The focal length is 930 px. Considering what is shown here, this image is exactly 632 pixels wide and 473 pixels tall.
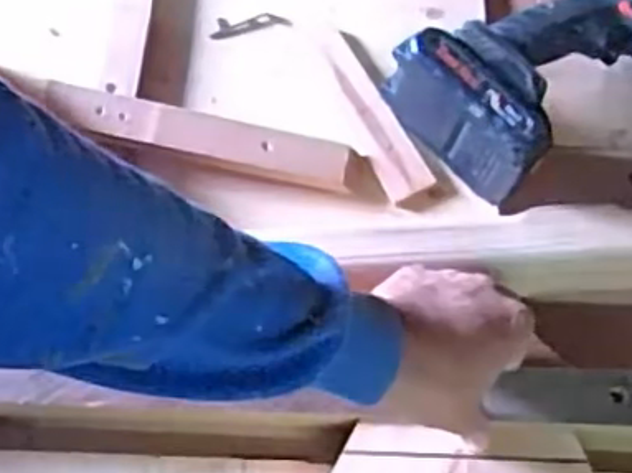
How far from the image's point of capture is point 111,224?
0.367 m

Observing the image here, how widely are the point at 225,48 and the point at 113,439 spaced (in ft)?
0.958

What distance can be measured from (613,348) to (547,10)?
9.43 inches

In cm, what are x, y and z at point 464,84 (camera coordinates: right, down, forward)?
(9.4, -9.6, 59.1)

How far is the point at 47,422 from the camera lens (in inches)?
23.44

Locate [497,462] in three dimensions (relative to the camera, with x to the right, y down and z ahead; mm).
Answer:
(106, 132, 549)

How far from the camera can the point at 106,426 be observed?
596mm

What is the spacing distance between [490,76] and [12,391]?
0.357 meters

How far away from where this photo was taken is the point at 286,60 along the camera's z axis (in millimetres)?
681

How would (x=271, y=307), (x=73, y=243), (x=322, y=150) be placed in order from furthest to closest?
(x=322, y=150) → (x=271, y=307) → (x=73, y=243)

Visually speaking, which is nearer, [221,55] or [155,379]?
[155,379]

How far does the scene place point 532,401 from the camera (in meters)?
0.561

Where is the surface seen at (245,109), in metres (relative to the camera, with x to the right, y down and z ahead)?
(-0.051, -0.091, 0.660)

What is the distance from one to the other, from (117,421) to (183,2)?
0.315 meters

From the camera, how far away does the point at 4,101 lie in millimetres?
351

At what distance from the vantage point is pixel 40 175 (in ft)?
1.147

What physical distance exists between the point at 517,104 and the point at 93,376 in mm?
324

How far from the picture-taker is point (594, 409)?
1.851ft

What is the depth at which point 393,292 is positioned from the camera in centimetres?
49.8

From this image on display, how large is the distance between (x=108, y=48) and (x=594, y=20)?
0.349 meters

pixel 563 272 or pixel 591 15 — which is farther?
pixel 591 15

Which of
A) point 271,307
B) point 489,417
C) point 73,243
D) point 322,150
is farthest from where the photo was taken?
point 322,150

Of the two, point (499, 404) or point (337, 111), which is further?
point (337, 111)
